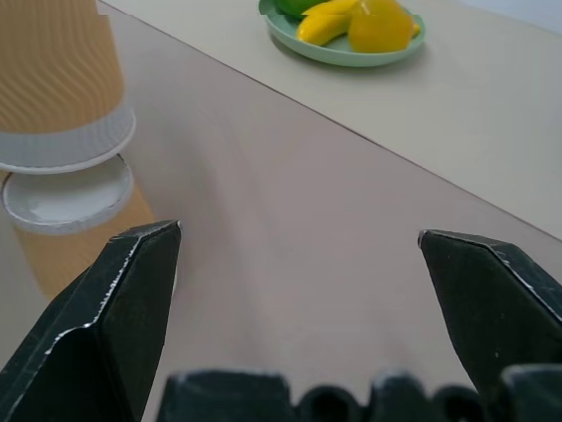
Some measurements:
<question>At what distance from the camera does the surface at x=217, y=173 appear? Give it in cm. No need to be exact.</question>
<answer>Roughly 31 centimeters</answer>
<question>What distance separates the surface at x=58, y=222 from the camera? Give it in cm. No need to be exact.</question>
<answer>Roughly 16 centimeters</answer>
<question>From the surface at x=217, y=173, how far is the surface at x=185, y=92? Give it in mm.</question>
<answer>Roughly 122 millimeters</answer>
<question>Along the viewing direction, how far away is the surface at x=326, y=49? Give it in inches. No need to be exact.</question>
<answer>Roughly 16 inches</answer>
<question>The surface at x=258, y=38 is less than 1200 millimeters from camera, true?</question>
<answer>Yep</answer>
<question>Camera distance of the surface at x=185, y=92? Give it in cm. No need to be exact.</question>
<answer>Roughly 38 centimeters</answer>
